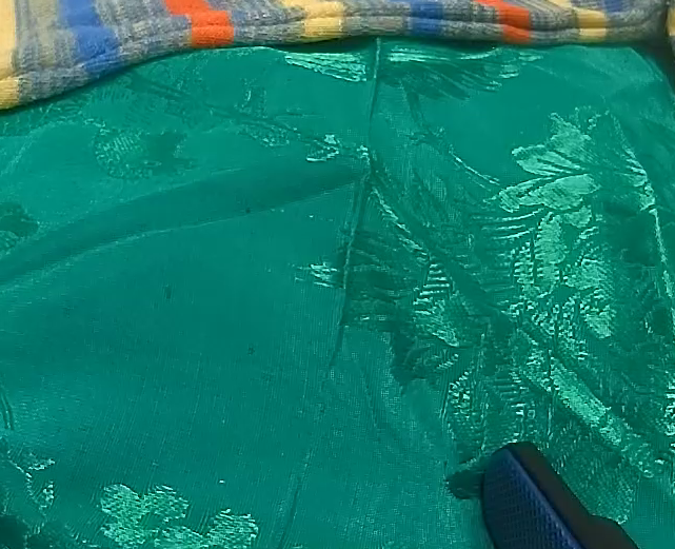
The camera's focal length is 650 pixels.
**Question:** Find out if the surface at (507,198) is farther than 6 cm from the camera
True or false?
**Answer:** true

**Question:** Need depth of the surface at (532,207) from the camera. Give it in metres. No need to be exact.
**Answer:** approx. 0.14 m

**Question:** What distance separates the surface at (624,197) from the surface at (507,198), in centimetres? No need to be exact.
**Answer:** approx. 3 cm

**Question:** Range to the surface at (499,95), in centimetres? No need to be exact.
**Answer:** approx. 16 cm

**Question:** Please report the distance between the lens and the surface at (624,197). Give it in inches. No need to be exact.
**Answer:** approx. 6 in

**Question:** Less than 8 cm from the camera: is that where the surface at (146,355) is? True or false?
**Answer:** false

